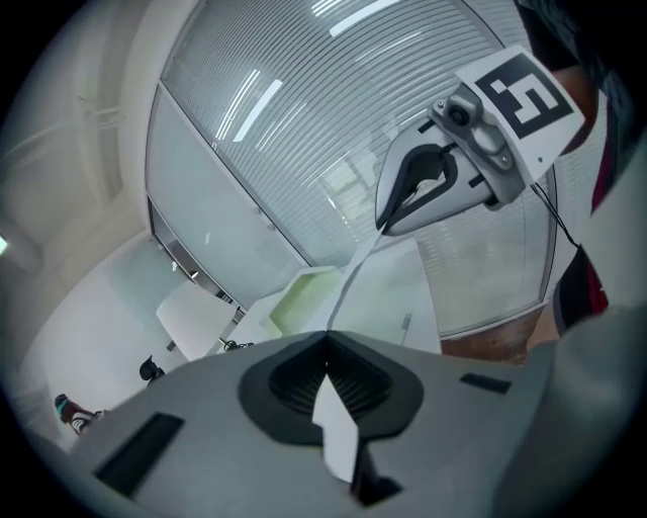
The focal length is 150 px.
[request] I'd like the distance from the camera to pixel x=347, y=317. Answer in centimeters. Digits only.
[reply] 40
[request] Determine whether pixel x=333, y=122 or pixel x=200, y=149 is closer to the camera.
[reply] pixel x=333, y=122
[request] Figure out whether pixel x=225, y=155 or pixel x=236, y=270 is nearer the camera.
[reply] pixel x=225, y=155
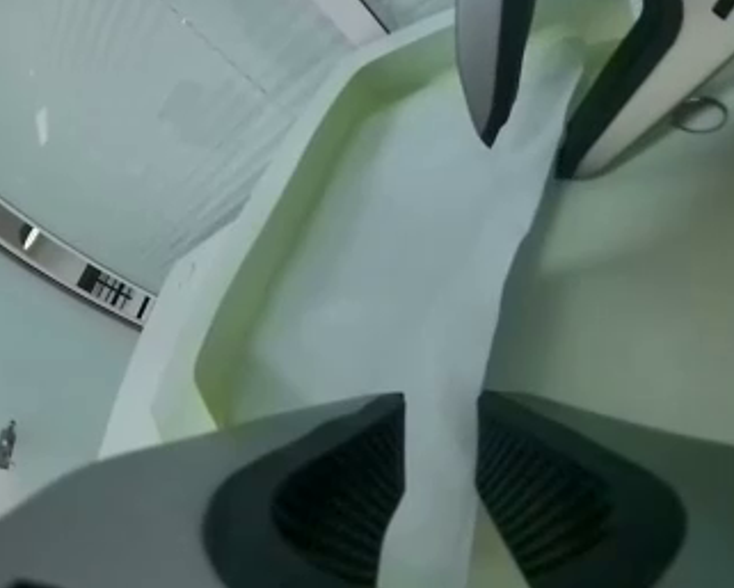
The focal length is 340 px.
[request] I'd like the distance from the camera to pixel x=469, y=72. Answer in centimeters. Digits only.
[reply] 11
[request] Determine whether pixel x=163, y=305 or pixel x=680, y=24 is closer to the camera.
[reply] pixel x=680, y=24
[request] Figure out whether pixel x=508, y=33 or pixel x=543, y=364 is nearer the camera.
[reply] pixel x=508, y=33
